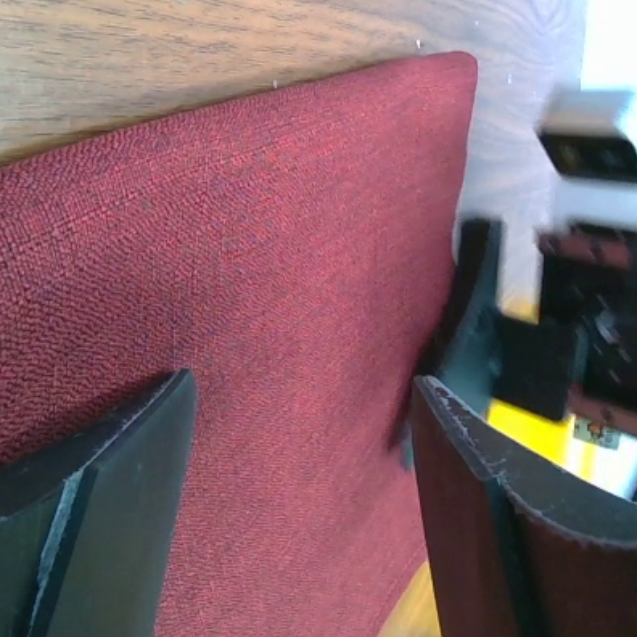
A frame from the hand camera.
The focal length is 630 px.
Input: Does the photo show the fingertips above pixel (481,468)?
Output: Yes.
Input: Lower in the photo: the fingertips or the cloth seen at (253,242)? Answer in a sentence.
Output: The fingertips are lower in the photo.
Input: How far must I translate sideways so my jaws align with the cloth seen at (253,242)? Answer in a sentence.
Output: Laterally, the cloth seen at (253,242) lies away from the gripper tips by 1.3 cm to the left.
